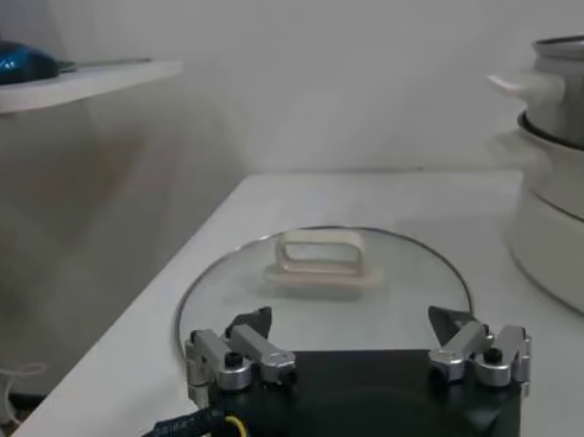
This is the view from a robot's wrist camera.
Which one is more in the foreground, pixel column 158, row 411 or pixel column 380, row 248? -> pixel column 158, row 411
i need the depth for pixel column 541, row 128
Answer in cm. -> 32.0
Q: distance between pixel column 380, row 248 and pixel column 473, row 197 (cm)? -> 20.6
